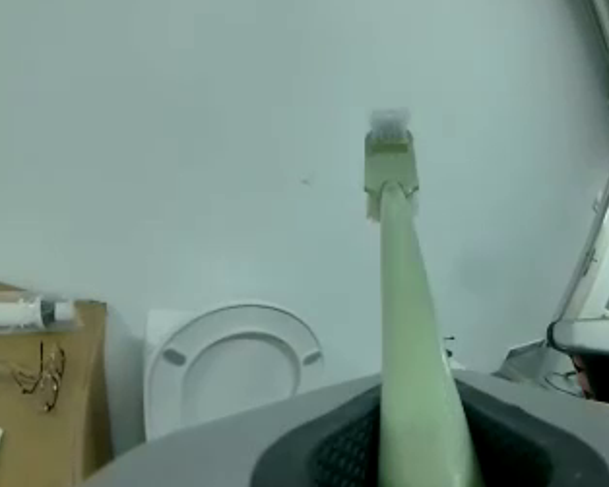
estimated depth of point column 309, row 160 ... 72.1 centimeters
estimated depth of point column 536, row 274 ... 150.8 centimeters
estimated depth of point column 222, row 32 ... 54.7 centimeters
estimated depth of point column 551, row 253 ... 152.6 centimeters
estimated depth of point column 233, row 392 ... 58.0 centimeters
estimated depth of point column 148, row 257 ... 65.9 centimeters
